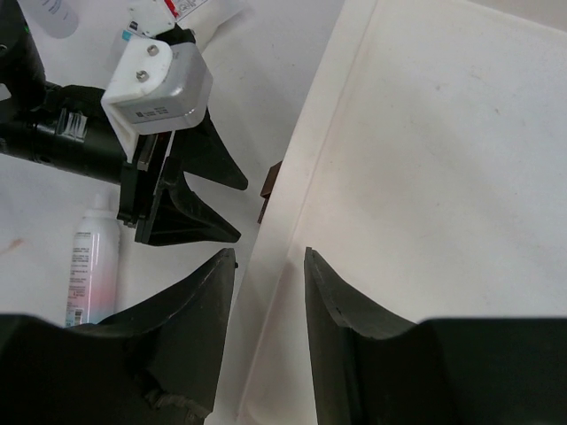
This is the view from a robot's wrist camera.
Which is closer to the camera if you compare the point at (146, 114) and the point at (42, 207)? point at (146, 114)
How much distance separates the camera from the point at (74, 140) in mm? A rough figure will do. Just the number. 216
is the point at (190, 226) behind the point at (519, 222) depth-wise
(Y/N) Y
